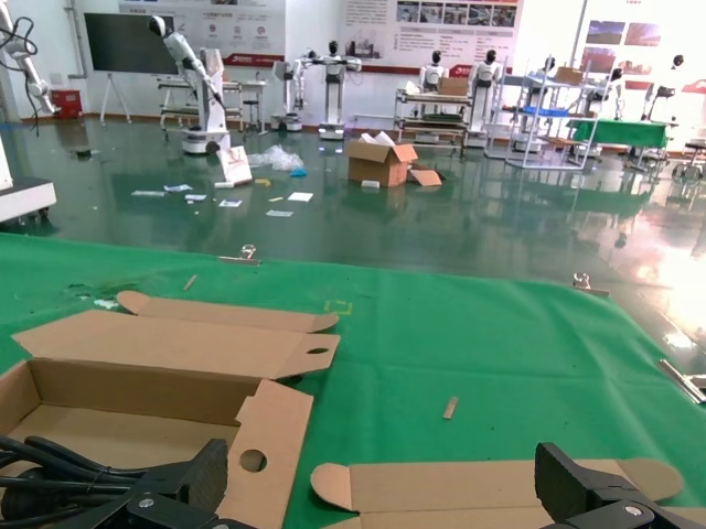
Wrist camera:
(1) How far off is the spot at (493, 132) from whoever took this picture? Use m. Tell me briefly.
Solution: Roughly 5.41 meters from the viewpoint.
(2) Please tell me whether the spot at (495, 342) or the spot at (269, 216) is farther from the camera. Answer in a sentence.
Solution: The spot at (269, 216) is farther.
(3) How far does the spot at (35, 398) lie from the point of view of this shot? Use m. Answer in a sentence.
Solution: I'd estimate 0.41 meters.
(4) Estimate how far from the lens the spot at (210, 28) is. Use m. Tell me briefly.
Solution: Depth: 5.36 meters.
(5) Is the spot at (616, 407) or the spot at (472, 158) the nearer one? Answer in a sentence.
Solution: I'd say the spot at (616, 407).
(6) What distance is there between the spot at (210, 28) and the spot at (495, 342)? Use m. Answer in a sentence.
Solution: It comes to 6.05 meters.
